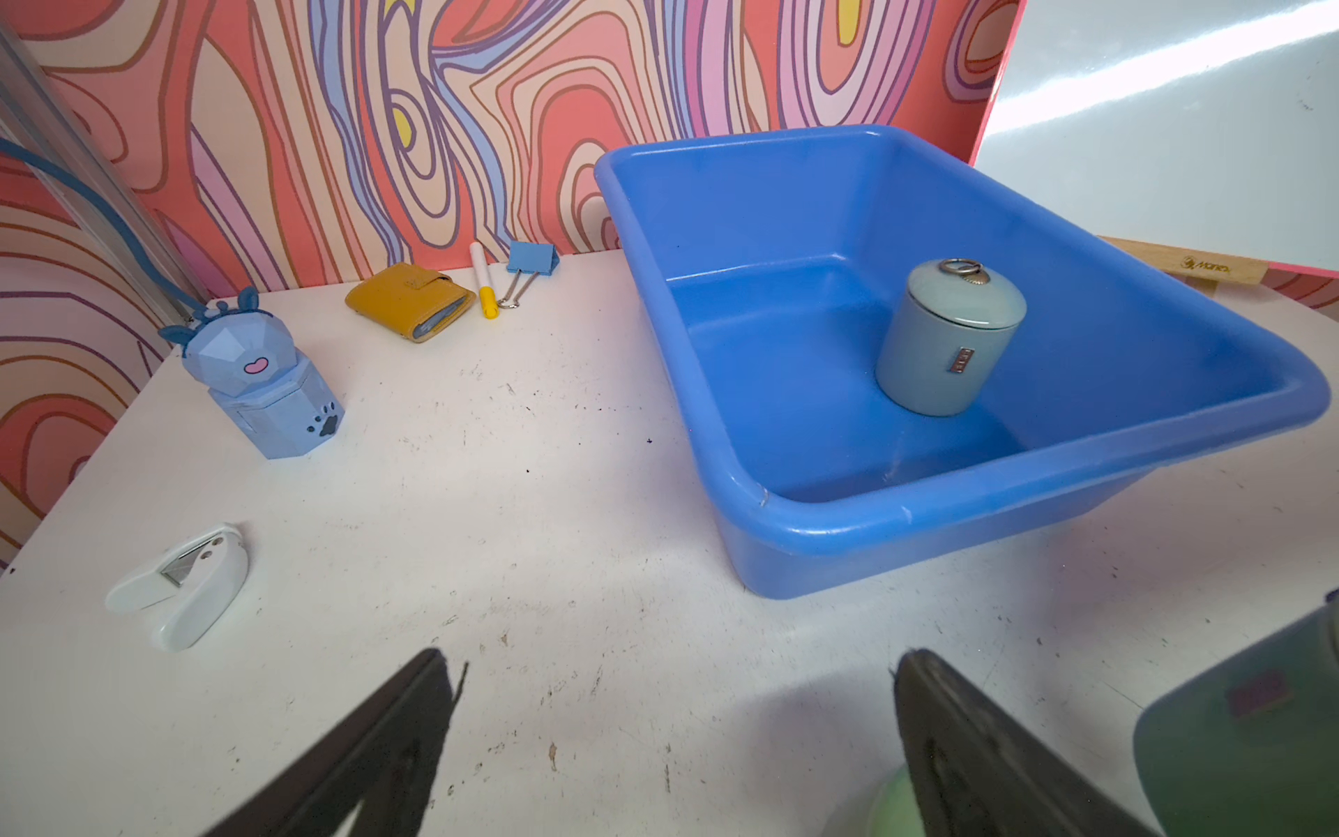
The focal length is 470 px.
**Question:** Is a leftward sweep from the image centre the one that risks meeting the blue figurine?
A. yes
B. no
**Answer:** A

**Question:** Suppose the grey-blue tea canister is moved to where the blue figurine now sits. Which way does it go in the image, left or right?
A. left
B. right
**Answer:** A

